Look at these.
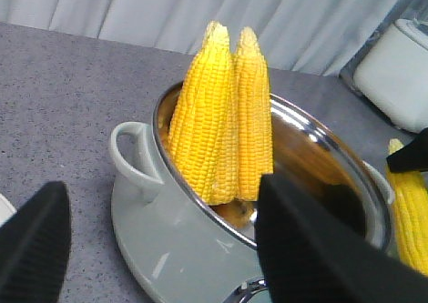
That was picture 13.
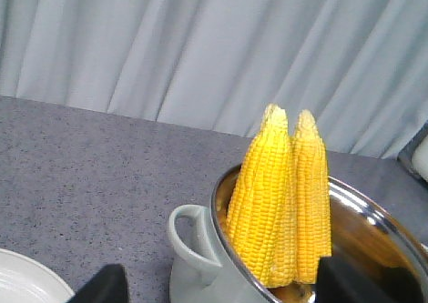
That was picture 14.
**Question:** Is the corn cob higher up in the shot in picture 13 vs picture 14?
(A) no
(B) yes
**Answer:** B

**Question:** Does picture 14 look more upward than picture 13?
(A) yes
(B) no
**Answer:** A

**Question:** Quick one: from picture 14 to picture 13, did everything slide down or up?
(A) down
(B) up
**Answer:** B

